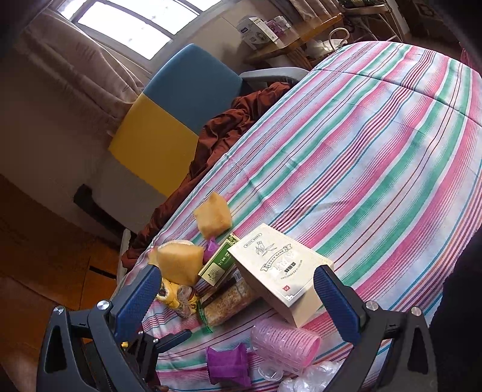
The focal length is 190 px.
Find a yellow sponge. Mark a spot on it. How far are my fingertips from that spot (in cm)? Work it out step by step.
Where the fingertips would meet: at (239, 263), depth ≈ 12.9 cm
Yellow sponge: at (213, 214), depth ≈ 30.9 cm
Forward = object depth - fingertip depth = 30.9 - 12.9 = 18.0 cm
Right of the fingertips ≈ -4.3 cm
Down from the fingertips ≈ -3.3 cm
Straight-line distance = √(forward² + right² + down²) = √(18.0² + (-4.3)² + (-3.3)²) = 18.8 cm
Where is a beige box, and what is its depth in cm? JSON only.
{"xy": [278, 267], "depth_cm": 15.0}
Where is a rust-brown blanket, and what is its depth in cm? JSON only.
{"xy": [225, 130], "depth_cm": 54.5}
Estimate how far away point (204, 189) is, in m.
0.436
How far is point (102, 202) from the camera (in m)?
1.076
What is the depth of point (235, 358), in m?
0.180
